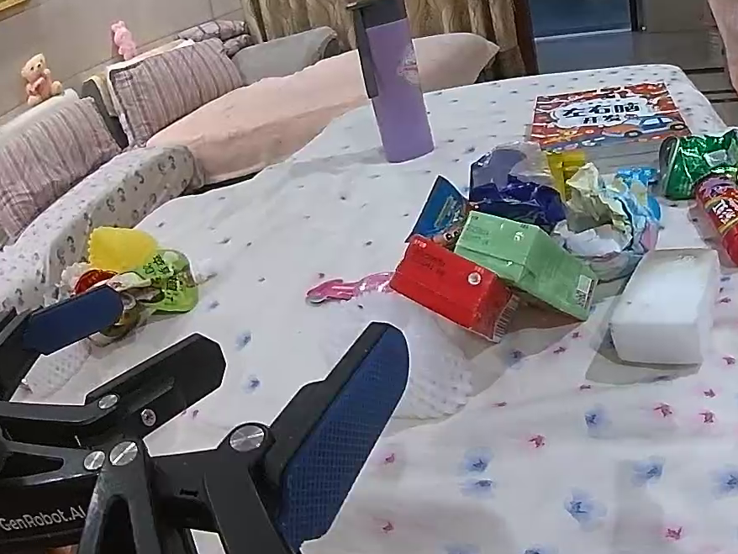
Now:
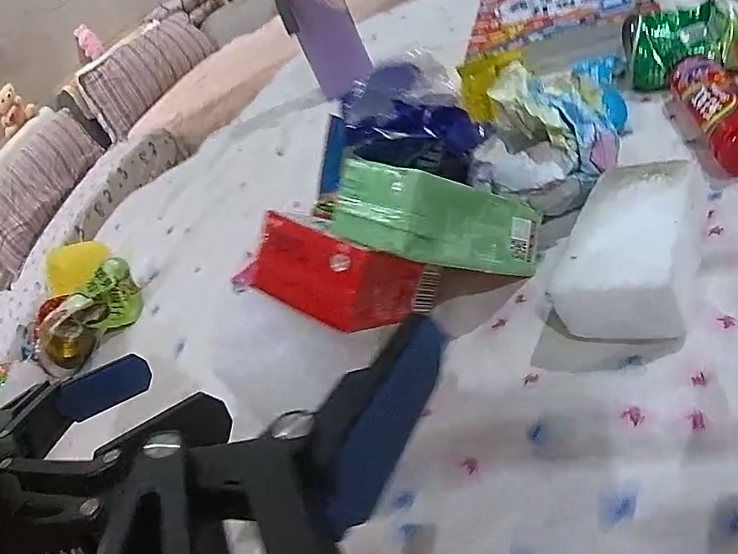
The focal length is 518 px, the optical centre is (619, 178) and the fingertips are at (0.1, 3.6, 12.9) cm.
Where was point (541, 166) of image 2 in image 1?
[604, 241]
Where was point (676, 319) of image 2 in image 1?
[697, 353]
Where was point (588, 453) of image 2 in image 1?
[627, 435]
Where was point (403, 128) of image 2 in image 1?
[516, 196]
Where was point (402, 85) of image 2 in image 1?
[513, 165]
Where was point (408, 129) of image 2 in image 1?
[520, 197]
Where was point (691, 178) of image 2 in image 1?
[712, 262]
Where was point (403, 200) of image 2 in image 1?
[523, 245]
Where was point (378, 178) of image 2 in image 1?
[502, 227]
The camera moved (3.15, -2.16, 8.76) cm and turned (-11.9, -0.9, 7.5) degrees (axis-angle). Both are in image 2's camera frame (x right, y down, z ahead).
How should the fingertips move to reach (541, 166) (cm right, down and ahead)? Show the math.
Match in image 1: (604, 241)
Lens distortion: small
Without the rotation = (604, 241) rotated by (11.9, 0.9, -7.5) degrees = (613, 134)
Disparity in x = 613 − 541 = 72 px
Pixels from centre = 613 − 619 = -6 px
Depth = (focal length × move right − pixels from centre × move ahead) / disparity = (518 × 3.15 − (-6) × 8.76) / 72 = (1631.7 − (-52.56)) / 72 = 1684.26 / 72 = 23.4 cm
Right of the camera = (x − centre x) × depth / focal length = (541 − 619) × 23.4 / 518 = -3.5 cm
Down from the camera = (y − centre y) × depth / focal length = (166 − 178) × 23.4 / 518 = -0.5 cm
From the fingertips = (right, down, depth) − fingertips = (-3.5, -0.5, 23.4) − (0.1, 3.6, 12.9) = (-3.6, -4.1, 10.5) cm
Is that point where the fingertips would close? no
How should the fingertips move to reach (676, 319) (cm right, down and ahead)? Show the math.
Match in image 1: (697, 353)
Lens distortion: small
Without the rotation = (697, 353) rotated by (11.9, 0.9, -7.5) degrees = (716, 229)
Disparity in y = 229 − 319 = -90 px
Pixels from centre = 229 − 178 = 51 px
Depth = (focal length × move down − pixels from centre × move ahead) / disparity = (518 × (-2.16) − 51 × 8.76) / (-90) = (-1118.88 − 446.76) / (-90) = -1565.64 / (-90) = 17.4 cm
Right of the camera ≈ 2.0 cm
Down from the camera ≈ 4.9 cm
From the fingertips = (right, down, depth) − fingertips = (2.0, 4.9, 17.4) − (0.1, 3.6, 12.9) = (1.9, 1.3, 4.5) cm
Is that point where the fingertips would close? no
